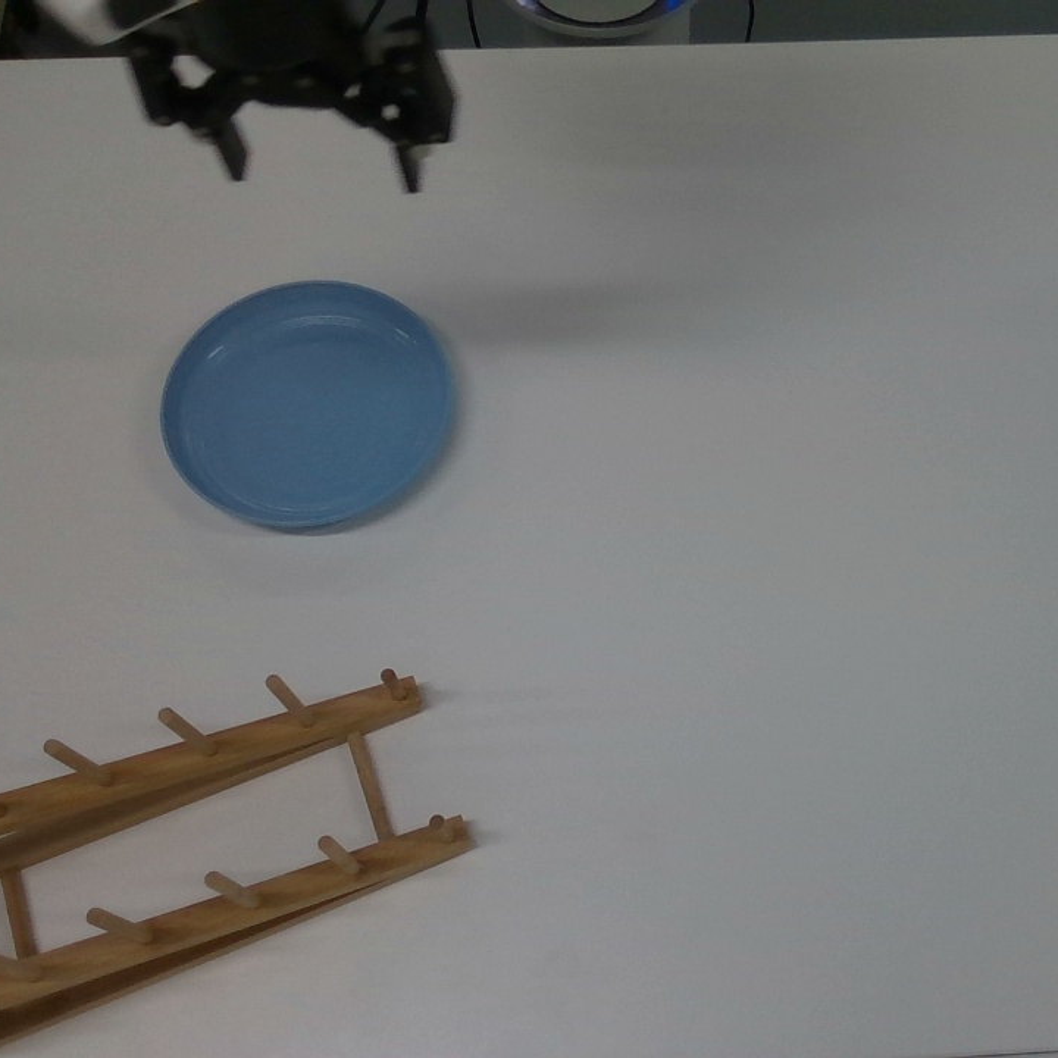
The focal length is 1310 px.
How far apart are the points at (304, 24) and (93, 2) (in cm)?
9.6
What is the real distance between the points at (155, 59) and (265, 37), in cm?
8.5
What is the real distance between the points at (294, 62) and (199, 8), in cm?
4.6
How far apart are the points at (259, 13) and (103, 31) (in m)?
0.068
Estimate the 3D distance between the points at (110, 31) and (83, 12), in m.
0.014
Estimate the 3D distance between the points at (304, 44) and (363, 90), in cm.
7.1
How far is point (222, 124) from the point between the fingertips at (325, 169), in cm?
6.3
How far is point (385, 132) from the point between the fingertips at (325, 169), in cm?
6.7
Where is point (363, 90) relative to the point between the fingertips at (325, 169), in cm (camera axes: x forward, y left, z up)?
-5.6, -3.5, 2.4
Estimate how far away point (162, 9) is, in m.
0.524
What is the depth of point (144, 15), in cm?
52.1
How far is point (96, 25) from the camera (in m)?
0.510
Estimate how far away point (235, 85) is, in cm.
62.4
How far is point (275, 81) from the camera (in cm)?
63.1
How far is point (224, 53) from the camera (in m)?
0.580
